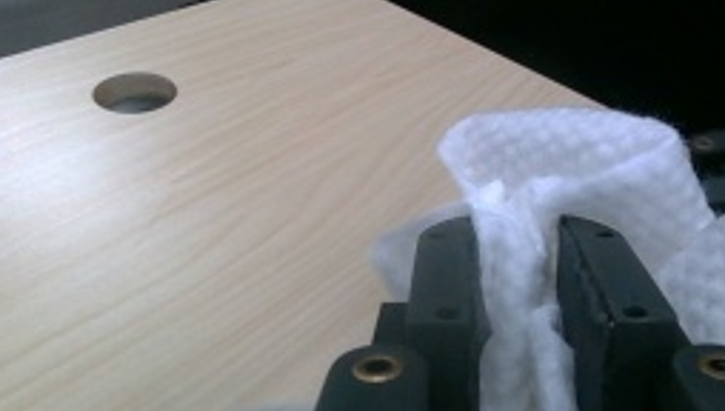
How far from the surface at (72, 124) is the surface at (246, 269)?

6.2 in

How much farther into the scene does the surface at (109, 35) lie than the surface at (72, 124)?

3.2 in

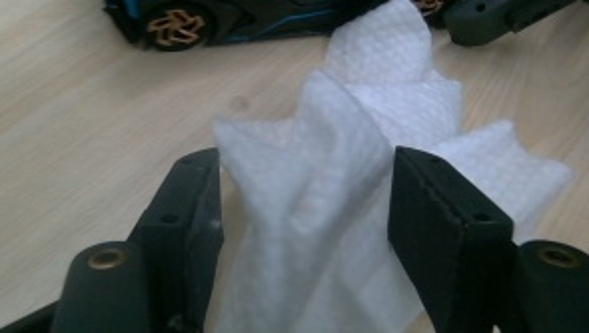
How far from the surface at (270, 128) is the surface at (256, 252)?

1.4 in

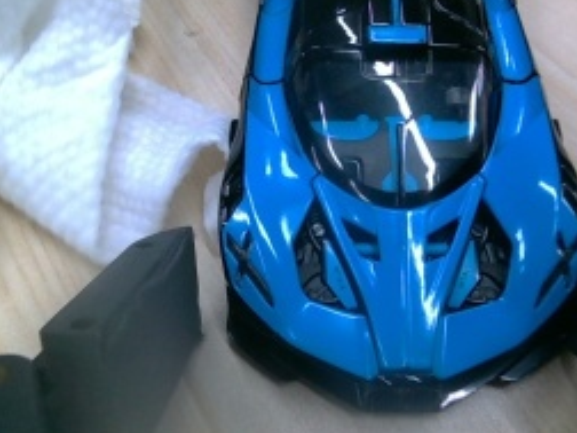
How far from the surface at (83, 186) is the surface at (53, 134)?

0.6 in

